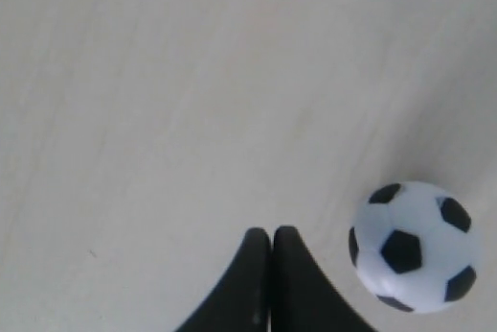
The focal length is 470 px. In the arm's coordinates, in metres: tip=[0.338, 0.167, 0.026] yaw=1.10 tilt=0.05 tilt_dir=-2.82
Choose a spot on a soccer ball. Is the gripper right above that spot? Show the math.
Soccer ball: at (414, 246)
Going straight down, the gripper lands at: (276, 204)
Offset right in the image ≈ 0.034 m
Offset up in the image ≈ 0.007 m (measured parallel to the ground, though from here the point appears below the landing spot)
Image right, in the arm's axes = (cos(yaw), sin(yaw)) = (cos(1.10), sin(1.10)) = (0.454, 0.891)
Image up, in the arm's axes = (-sin(yaw), cos(yaw)) = (-0.891, 0.454)
Move = offset right × image right + offset up × image up = 0.034 × (0.454, 0.891) + 0.007 × (-0.891, 0.454) = (0.009, 0.033) m
Target = tip + move = (0.338, 0.167) + (0.009, 0.033) = (0.347, 0.200) m
Distance to move = √(0.009² + 0.033²) = 0.034 m
Lined up (within 0.02 m)? 0.034 ≥ 0.02, so no
